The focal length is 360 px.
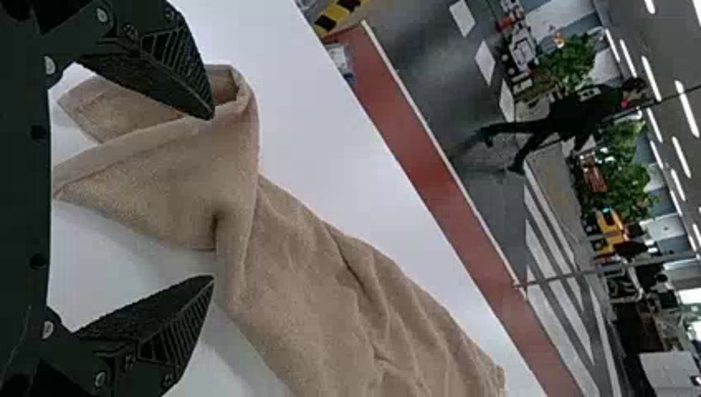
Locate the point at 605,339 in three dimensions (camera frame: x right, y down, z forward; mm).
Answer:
(4474, 2506, 6212)

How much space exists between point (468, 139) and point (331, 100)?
381.5 centimetres

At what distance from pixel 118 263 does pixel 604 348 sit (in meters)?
7.505

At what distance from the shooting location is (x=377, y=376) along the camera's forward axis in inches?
15.93

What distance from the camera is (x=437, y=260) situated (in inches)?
25.33

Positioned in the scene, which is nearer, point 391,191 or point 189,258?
point 189,258

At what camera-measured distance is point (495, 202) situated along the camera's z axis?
400.9 centimetres

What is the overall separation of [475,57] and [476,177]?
11.070 ft

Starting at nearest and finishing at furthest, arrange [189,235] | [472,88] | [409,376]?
[189,235] < [409,376] < [472,88]

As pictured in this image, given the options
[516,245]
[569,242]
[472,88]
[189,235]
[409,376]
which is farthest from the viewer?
[569,242]

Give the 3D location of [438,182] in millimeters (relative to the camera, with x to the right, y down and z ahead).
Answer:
(724, -117, 2937)

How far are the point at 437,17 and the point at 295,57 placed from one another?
5.299m

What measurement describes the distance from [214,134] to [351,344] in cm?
26.0

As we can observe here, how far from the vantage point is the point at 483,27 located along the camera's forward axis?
832.7 cm

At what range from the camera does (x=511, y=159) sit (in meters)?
5.553

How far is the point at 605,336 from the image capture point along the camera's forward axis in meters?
6.335

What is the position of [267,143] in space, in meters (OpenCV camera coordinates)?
(-0.099, -0.064, 0.425)

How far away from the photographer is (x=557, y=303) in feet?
15.048

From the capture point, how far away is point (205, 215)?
30.7 cm

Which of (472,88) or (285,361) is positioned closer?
(285,361)

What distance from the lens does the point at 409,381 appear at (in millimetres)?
445

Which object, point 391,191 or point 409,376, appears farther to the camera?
point 391,191

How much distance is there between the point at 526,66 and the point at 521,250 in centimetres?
603.8
